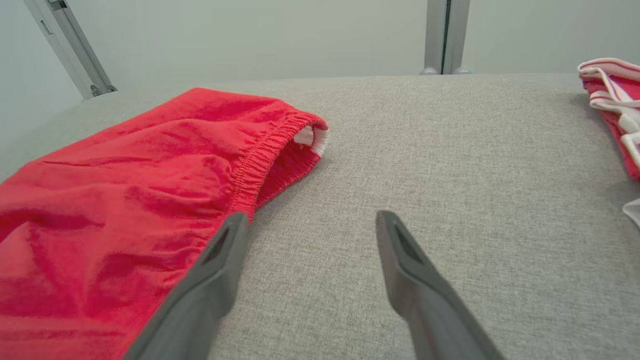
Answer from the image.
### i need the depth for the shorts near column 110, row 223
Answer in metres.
0.166 metres

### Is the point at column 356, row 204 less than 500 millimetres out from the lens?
yes

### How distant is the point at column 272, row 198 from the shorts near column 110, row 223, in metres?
0.105 metres

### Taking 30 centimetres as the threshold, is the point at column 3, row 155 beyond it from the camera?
yes

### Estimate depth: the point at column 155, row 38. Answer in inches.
34.1 inches

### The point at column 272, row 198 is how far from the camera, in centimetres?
23.5 centimetres

